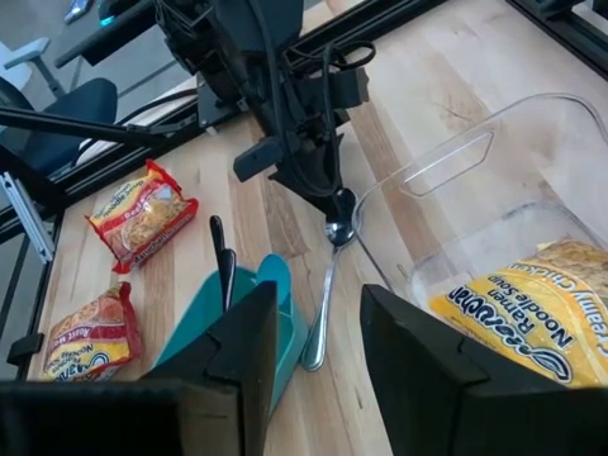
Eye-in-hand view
Tell me how much farther the gripper must advance to line up with the metal spoon near (340, 233). Report lengths in centimeters.
About 29.0 cm.
Could you tell me how far to the left or right the metal spoon near (340, 233) is from the fingers, in centimeters?
Right by 4.7 cm.
